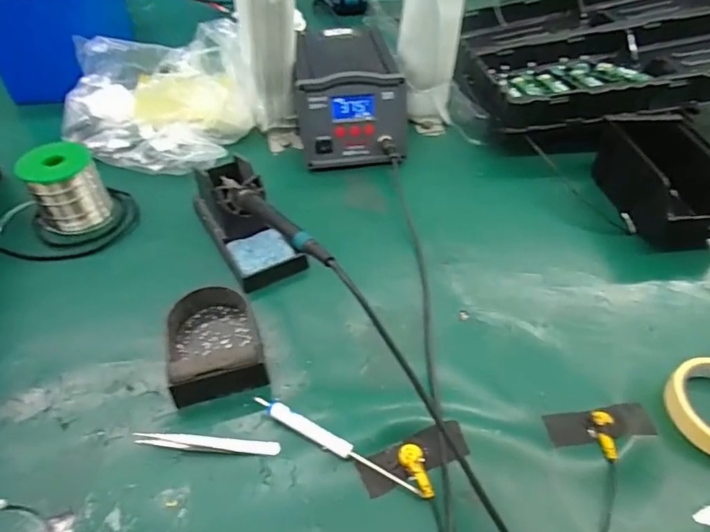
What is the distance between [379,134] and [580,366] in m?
0.354

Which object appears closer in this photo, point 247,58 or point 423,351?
point 423,351

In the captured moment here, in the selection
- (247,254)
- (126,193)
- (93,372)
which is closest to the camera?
(93,372)

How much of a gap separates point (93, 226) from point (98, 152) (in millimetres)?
115

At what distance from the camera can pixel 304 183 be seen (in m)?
0.625

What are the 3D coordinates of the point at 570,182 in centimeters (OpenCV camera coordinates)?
(26.4, -10.3, 60.8)

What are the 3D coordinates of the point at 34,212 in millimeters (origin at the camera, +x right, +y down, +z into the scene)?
(-339, -56, 556)

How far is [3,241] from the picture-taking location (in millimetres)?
534

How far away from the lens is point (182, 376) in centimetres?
39.0

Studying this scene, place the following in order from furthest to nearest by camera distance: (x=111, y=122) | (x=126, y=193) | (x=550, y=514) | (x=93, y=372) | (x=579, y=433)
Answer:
(x=111, y=122)
(x=126, y=193)
(x=93, y=372)
(x=579, y=433)
(x=550, y=514)

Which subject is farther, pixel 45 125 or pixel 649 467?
pixel 45 125

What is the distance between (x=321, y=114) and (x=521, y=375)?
1.230ft

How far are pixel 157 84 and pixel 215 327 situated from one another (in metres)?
0.346

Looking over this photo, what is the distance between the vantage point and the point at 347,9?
100.8 centimetres

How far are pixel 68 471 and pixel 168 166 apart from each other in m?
0.364

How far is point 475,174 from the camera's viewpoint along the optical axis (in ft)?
2.065

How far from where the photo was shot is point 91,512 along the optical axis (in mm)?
350

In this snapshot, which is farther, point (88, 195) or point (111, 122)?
point (111, 122)

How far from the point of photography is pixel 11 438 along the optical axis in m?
0.387

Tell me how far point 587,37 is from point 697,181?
11.06 inches

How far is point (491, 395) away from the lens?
40.5 cm

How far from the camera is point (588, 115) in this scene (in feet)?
2.066

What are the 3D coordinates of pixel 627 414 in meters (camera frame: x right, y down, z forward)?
(0.218, 0.119, 0.388)
